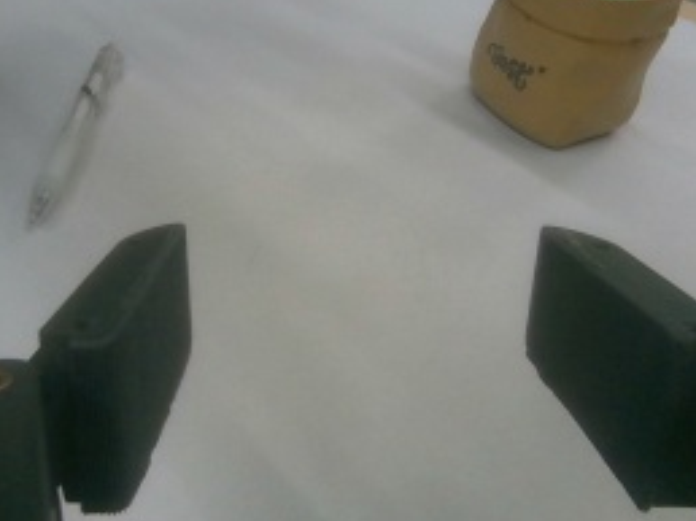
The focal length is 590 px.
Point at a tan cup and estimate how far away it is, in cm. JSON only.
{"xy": [567, 44], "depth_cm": 25.5}
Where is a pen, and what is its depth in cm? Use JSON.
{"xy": [58, 171], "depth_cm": 25.4}
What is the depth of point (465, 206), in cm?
25.6
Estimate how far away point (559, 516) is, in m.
0.162
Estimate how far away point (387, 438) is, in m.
0.177
